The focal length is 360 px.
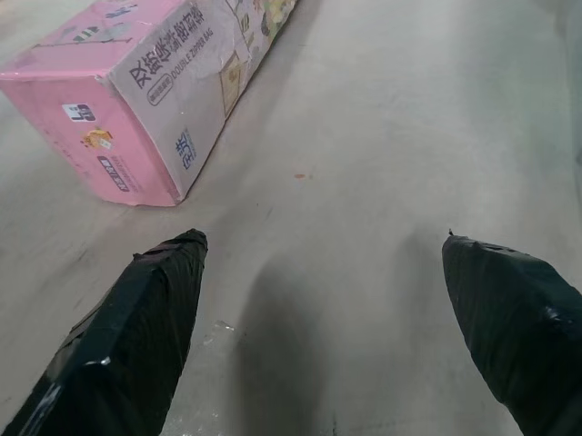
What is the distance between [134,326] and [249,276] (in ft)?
0.203

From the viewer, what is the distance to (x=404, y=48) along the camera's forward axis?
0.651 feet

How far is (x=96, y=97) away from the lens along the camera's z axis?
0.361 feet

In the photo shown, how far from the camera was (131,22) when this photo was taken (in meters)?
0.126

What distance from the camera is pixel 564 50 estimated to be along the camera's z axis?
18.0cm

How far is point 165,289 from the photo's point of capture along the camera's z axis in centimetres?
7.2

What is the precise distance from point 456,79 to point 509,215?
86 millimetres

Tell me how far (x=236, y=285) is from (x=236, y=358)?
0.023m

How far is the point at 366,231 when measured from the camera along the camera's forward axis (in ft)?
0.419

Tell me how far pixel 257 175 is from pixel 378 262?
62 millimetres

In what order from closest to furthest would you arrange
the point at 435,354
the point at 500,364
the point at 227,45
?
the point at 500,364, the point at 435,354, the point at 227,45

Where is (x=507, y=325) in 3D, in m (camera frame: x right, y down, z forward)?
(0.043, 0.021, 0.070)

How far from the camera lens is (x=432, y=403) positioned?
9.1 centimetres

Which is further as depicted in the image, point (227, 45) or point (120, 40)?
point (227, 45)

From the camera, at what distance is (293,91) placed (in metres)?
0.187

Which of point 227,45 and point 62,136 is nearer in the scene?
point 62,136

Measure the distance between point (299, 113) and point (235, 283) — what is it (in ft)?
0.305

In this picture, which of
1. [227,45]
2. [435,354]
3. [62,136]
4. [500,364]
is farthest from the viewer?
[227,45]

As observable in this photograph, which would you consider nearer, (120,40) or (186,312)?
(186,312)

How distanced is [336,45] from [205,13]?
0.088 metres

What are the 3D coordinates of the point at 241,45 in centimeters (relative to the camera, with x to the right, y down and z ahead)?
(-2.4, -9.0, 18.4)

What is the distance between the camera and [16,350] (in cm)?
11.3

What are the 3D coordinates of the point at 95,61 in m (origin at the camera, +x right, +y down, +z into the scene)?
(-0.060, -0.049, 0.109)
